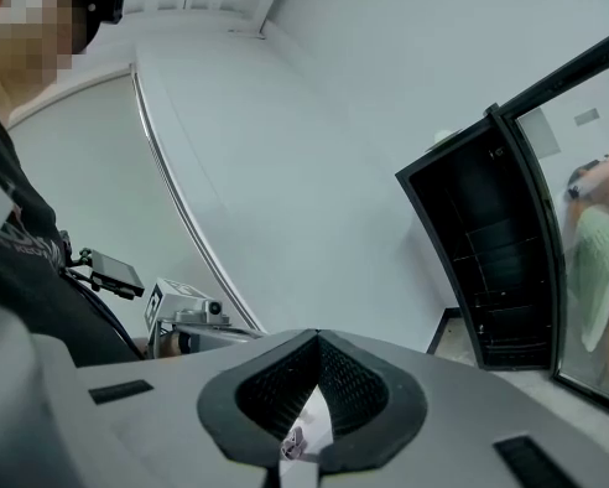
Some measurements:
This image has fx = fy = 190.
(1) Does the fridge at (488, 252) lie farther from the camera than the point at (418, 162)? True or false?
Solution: True
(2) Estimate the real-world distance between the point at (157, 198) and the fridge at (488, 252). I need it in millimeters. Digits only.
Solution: 1412
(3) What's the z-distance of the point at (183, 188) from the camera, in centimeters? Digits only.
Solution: 65.3
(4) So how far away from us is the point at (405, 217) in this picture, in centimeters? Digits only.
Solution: 106.6
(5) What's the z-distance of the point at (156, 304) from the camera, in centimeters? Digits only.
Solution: 19.7
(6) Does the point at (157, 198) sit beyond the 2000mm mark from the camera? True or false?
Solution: False
